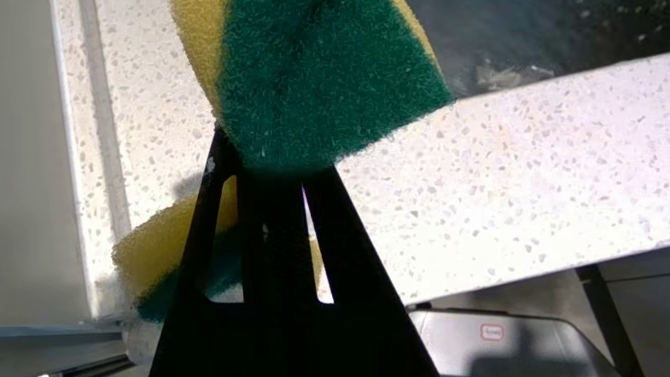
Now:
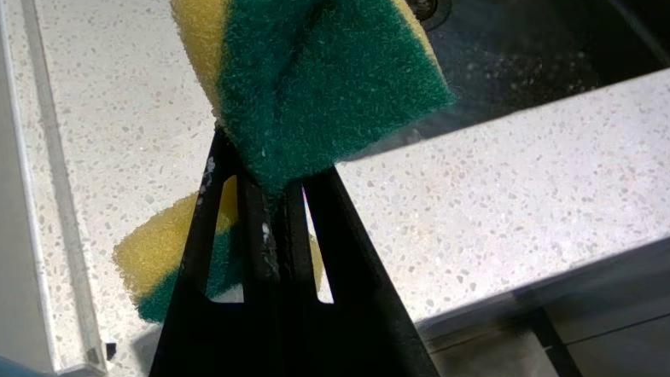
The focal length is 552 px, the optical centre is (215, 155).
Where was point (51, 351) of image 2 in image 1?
[89, 297]
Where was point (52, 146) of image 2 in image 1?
[95, 74]
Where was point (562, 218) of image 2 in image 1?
[656, 191]
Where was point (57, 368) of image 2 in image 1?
[95, 313]
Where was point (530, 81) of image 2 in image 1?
[629, 10]
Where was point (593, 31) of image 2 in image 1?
out of view
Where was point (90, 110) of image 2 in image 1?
[136, 33]
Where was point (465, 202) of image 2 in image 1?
[546, 163]
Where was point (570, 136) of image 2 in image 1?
out of view
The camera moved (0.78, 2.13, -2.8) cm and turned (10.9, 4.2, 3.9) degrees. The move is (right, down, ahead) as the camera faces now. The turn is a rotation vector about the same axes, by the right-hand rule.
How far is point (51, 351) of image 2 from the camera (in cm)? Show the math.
Match in image 1: (89, 297)
Lens distortion: small
Without the rotation = (89, 297) rotated by (-10.9, -4.2, -3.9) degrees = (49, 431)
Disparity in y = 431 - 351 = 80 px
Pixels from centre = 431 - 155 = 276 px
Depth = (focal length * move down - pixels from centre * move ahead) / disparity = (552 * 2.13 - 276 * (-2.8)) / 80 = (1175.76 - (-772.8)) / 80 = 1948.56 / 80 = 24.4 cm
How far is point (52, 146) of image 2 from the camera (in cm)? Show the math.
Match in image 1: (95, 74)
Lens distortion: small
Without the rotation = (95, 74) rotated by (-10.9, -4.2, -3.9) degrees = (51, 189)
Disparity in y = 189 - 146 = 43 px
Pixels from centre = 189 - 155 = 34 px
Depth = (focal length * move down - pixels from centre * move ahead) / disparity = (552 * 2.13 - 34 * (-2.8)) / 43 = (1175.76 - (-95.2)) / 43 = 1270.96 / 43 = 29.6 cm
